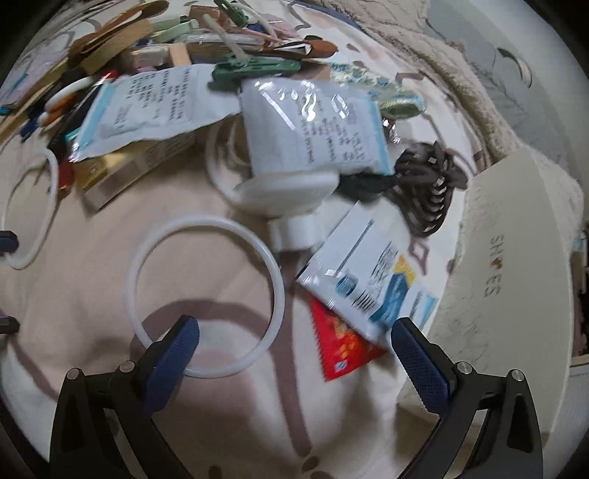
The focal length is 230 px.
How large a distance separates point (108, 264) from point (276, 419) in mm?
118

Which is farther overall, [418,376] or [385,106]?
[385,106]

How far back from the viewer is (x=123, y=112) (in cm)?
8.3

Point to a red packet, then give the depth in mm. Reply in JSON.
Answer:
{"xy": [339, 350], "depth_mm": 117}

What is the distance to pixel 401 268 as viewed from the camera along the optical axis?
0.432 feet

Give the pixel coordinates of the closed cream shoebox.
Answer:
[515, 275]

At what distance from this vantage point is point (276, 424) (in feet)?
0.310

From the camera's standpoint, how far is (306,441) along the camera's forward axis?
9.6 centimetres

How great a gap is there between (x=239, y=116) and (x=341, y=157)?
0.233ft

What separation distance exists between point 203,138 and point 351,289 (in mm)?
128

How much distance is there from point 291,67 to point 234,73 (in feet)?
0.123

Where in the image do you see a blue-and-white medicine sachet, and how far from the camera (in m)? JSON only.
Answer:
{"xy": [372, 280], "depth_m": 0.123}

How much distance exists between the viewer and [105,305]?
83 mm

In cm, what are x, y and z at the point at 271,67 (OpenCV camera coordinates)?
(-1.5, -11.8, 10.9)

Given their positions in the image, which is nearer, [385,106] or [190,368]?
[190,368]

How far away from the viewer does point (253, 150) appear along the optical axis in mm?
117

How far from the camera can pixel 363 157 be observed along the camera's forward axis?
0.132m

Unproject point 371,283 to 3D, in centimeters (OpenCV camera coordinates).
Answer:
(4.3, 1.7, 12.2)

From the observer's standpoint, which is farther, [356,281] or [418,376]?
[356,281]

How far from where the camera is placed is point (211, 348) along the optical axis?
0.097 m
